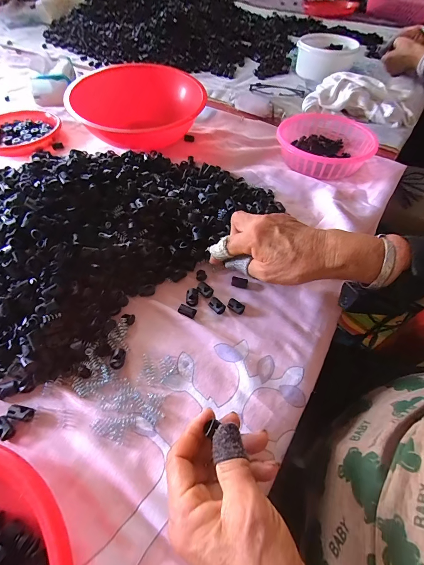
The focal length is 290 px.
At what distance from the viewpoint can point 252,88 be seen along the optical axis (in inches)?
28.87

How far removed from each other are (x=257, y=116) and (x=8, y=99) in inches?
23.58

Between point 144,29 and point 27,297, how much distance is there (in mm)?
983

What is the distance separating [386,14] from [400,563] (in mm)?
2388

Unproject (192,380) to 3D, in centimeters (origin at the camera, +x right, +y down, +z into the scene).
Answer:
(-1.9, 9.7, 28.2)

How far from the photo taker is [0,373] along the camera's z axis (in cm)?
27.6

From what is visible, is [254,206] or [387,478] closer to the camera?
[387,478]

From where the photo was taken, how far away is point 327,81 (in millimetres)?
689

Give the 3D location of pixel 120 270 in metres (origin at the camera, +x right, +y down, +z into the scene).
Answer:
(-0.106, -0.014, 0.331)

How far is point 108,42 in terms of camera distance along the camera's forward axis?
89.9cm

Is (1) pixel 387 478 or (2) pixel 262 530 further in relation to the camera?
(1) pixel 387 478

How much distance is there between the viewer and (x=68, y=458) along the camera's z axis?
238mm

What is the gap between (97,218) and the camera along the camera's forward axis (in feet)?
1.168

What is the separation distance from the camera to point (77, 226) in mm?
335

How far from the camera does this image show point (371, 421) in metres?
0.272

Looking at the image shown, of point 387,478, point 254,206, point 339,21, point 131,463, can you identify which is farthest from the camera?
point 339,21

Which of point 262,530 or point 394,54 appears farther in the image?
point 394,54

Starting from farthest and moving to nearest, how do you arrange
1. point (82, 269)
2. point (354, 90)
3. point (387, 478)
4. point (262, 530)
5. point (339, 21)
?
point (339, 21)
point (354, 90)
point (82, 269)
point (387, 478)
point (262, 530)

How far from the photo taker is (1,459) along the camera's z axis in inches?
8.55

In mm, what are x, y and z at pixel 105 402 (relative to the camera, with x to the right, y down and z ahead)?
(-99, 112, 265)

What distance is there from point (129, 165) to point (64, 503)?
15.55 inches

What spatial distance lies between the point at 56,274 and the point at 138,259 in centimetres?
8.8

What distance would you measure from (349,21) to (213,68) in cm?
116.1
